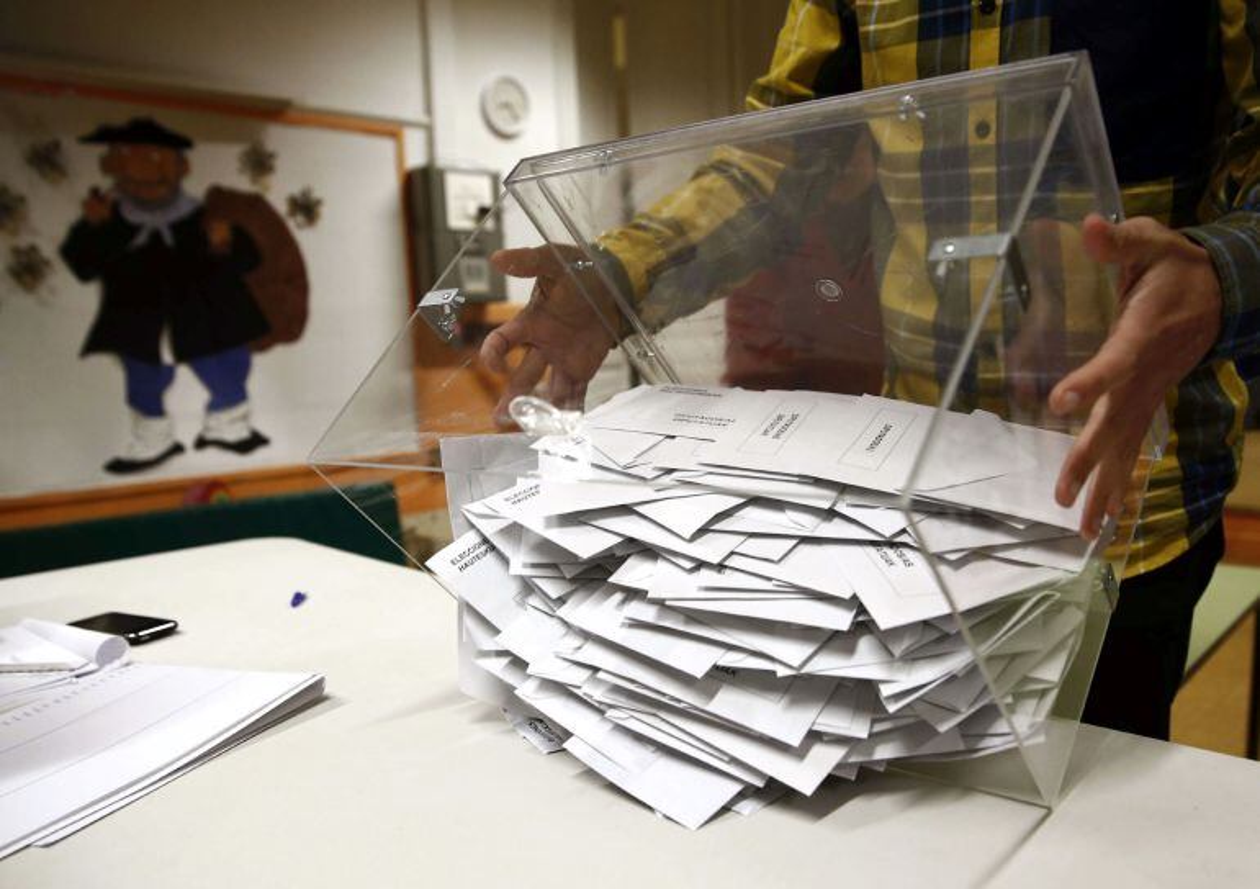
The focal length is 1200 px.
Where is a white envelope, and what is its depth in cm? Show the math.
Position in the image: (635, 760)
Edge pixels: (517, 690), (719, 811)
Size in pixels = sqrt((719 - 517)^2 + (811 - 690)^2) = 235 px
Real size: about 16.6 cm
Distance from the camera = focal length * real size / size in pixels = 1200 * 16.6 / 235 = 84.8 cm
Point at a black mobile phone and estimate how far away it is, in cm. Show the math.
Position in the image: (128, 626)
Edge pixels: (71, 622), (174, 629)
Size in pixels = sqrt((174 - 71)^2 + (629 - 622)^2) = 103 px
Real size: about 10.8 cm
Distance from the camera = focal length * real size / size in pixels = 1200 * 10.8 / 103 = 125.8 cm
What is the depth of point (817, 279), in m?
0.903
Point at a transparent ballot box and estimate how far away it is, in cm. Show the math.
Position in the image: (776, 442)
Edge pixels: (462, 632), (1116, 213)
Size in pixels = sqrt((1116 - 462)^2 + (632 - 213)^2) = 777 px
Real size: about 55.0 cm
Distance from the camera = focal length * real size / size in pixels = 1200 * 55.0 / 777 = 84.9 cm
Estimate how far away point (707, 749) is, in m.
0.834
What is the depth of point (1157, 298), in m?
0.736
